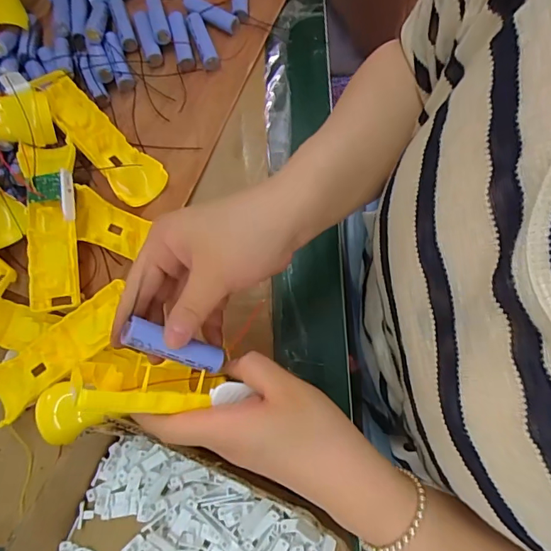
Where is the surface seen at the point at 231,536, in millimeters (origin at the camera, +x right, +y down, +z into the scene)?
(-35, 207, 352)

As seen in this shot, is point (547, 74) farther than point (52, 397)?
No

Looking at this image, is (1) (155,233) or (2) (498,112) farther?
(1) (155,233)

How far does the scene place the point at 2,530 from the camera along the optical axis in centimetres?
39.1

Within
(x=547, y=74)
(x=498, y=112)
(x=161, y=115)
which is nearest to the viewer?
(x=547, y=74)

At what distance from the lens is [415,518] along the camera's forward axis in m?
0.260

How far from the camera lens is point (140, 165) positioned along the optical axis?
16.92 inches

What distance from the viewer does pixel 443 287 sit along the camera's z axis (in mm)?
239

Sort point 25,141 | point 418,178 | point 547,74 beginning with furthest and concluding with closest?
point 25,141, point 418,178, point 547,74

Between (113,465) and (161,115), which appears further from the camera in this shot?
(161,115)

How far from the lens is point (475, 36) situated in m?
0.234

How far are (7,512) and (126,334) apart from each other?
0.262 metres

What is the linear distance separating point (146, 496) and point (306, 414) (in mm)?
181

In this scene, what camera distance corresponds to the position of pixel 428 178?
0.243 meters

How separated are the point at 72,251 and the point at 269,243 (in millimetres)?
225

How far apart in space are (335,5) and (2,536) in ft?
3.877

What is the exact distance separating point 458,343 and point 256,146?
0.303 metres

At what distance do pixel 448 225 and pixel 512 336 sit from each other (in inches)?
2.51

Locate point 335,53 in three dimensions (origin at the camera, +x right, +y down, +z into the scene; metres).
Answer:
(0.161, -0.593, 1.187)

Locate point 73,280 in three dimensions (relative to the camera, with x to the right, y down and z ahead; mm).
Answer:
(-181, 5, 399)

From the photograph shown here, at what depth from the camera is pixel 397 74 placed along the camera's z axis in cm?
34.4

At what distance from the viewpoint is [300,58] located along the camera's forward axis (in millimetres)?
504

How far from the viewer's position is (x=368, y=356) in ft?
1.574
